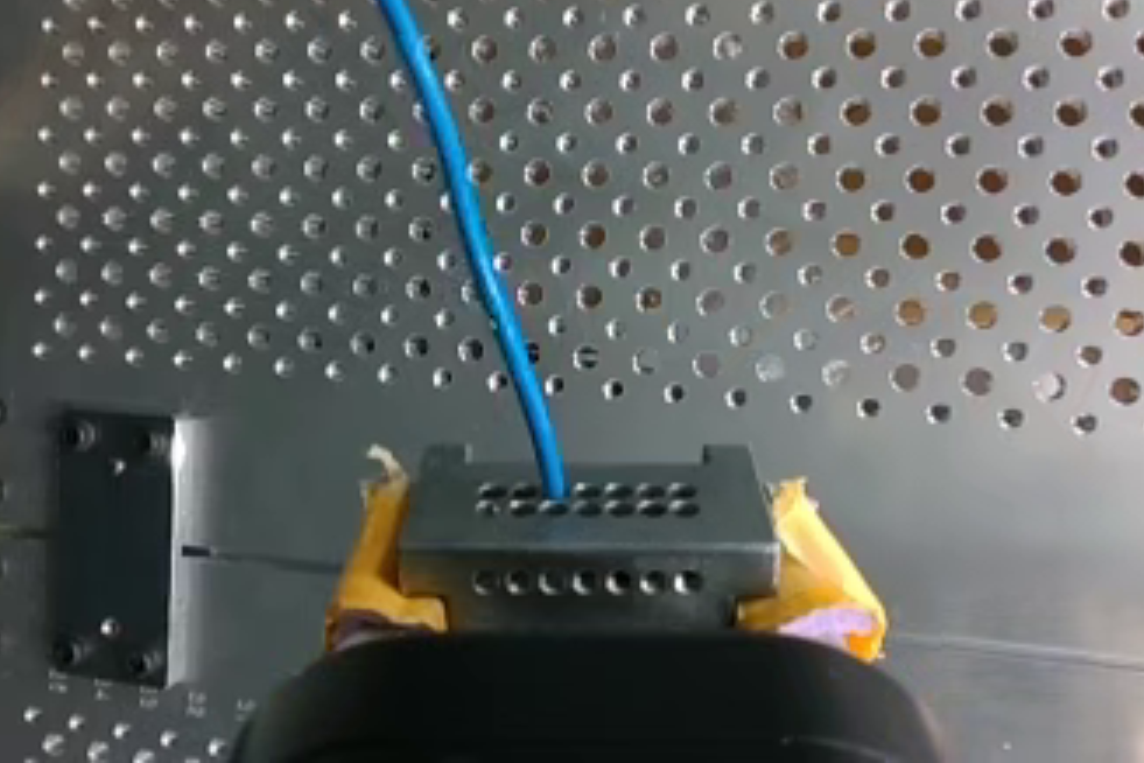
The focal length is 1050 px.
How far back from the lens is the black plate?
38.6cm.
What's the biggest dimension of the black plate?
9.7cm.
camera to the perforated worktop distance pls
31.9cm.
